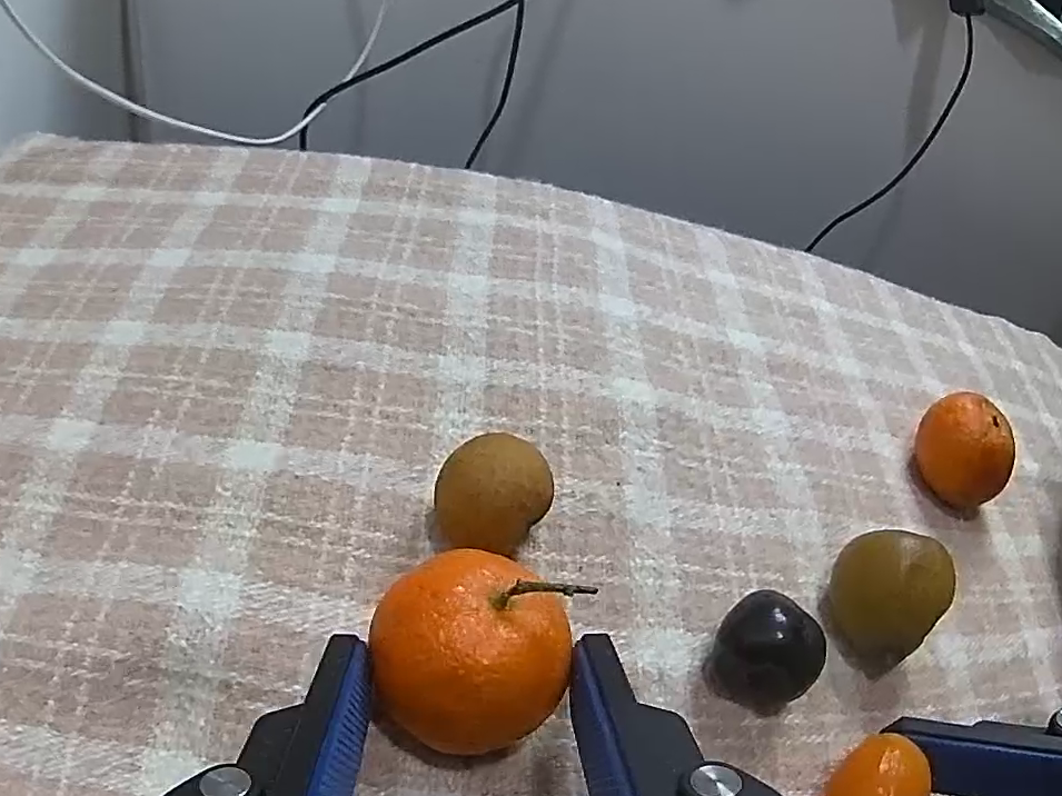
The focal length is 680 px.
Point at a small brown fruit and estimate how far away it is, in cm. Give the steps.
Pixel: (493, 489)
Edge pixels: (436, 482), (551, 502)
Apparent span = √((551 - 436)² + (502 - 482)²) = 117 px
Real span ≈ 2.5 cm
Distance from the camera = focal length × real span / apparent span = 680 × 2.5 / 117 = 14.5 cm
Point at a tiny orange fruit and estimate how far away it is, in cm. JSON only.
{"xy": [962, 435], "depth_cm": 17.6}
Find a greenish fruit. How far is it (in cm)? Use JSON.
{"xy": [887, 580], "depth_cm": 13.8}
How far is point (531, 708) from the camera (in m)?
0.109
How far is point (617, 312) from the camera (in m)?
0.211
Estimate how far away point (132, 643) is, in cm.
12.0
